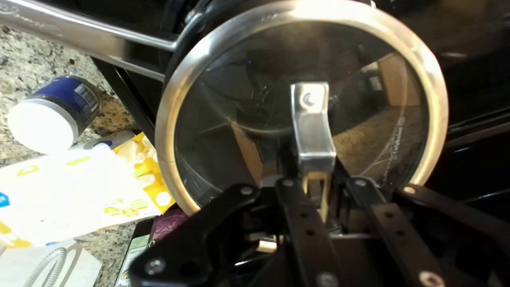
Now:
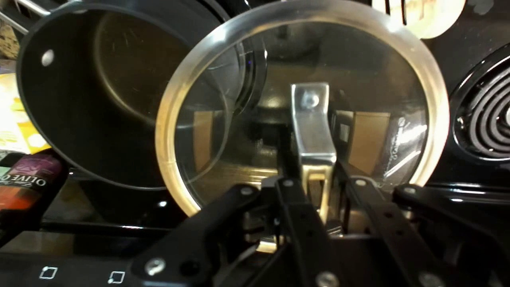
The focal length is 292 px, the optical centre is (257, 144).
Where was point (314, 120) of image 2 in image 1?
moved
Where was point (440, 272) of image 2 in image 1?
on the gripper
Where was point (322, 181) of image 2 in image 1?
moved
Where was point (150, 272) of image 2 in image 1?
on the gripper
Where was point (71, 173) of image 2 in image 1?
hidden
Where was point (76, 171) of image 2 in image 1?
hidden
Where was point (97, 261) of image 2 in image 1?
out of view
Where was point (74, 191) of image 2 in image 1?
hidden
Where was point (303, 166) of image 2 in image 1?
moved
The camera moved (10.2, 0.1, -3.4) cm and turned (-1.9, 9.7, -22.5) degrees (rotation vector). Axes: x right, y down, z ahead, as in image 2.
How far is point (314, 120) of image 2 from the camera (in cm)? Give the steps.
In image 1: it moved, so can't triangulate
Estimated depth: about 15.9 cm
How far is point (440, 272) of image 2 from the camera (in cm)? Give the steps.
In image 1: it moves with the camera, so can't triangulate
Estimated depth: about 7.2 cm
